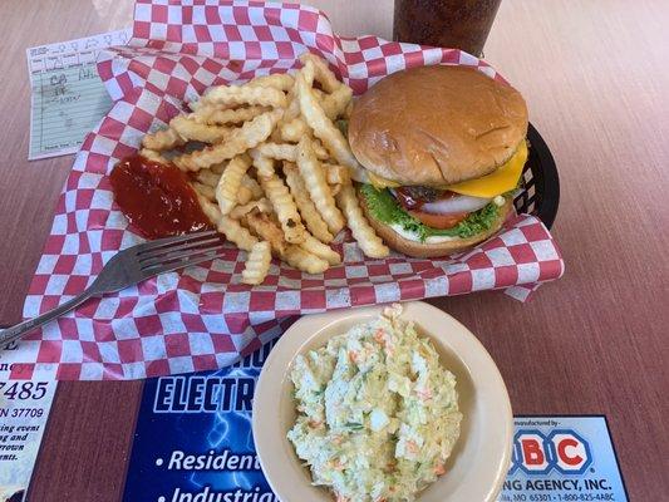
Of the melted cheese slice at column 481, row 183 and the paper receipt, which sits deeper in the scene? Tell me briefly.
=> That's the paper receipt.
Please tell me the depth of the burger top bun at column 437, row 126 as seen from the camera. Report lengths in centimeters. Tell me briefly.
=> Maybe 42 centimeters.
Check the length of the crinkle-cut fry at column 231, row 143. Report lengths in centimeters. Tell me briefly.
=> It's 7 centimeters long.
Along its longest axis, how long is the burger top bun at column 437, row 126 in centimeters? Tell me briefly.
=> close to 11 centimeters
